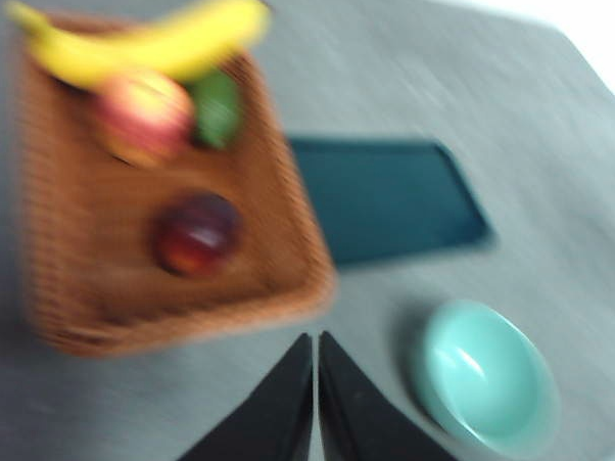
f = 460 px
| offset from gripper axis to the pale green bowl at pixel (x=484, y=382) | Right by 157 millimeters / down by 213 millimeters |
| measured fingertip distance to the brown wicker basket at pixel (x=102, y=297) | 262 millimeters |
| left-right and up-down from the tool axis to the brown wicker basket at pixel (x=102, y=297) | Left by 154 millimeters / down by 89 millimeters |
